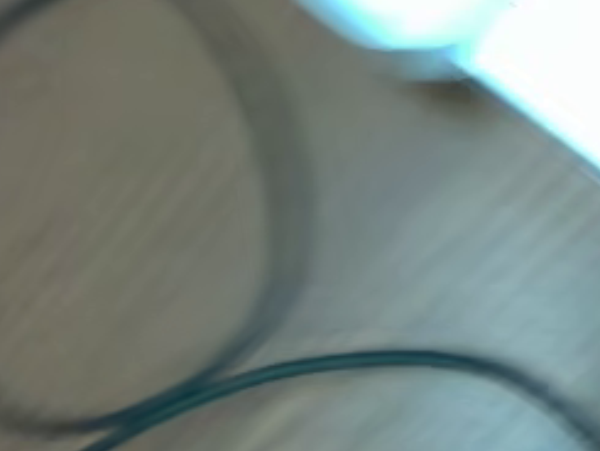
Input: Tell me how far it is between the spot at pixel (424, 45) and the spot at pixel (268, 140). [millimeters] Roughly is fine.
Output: 71 mm.
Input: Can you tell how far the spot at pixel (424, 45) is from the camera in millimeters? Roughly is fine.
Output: 229 mm.
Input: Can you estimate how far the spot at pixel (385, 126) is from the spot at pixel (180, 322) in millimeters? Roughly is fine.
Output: 97 mm.
